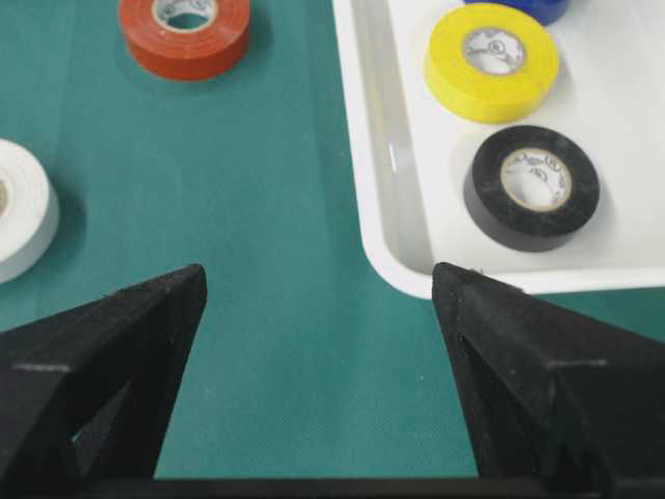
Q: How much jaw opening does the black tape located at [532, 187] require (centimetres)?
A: 6.5
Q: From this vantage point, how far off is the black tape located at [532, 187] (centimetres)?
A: 35.8
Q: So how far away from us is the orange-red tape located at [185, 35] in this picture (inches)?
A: 14.7
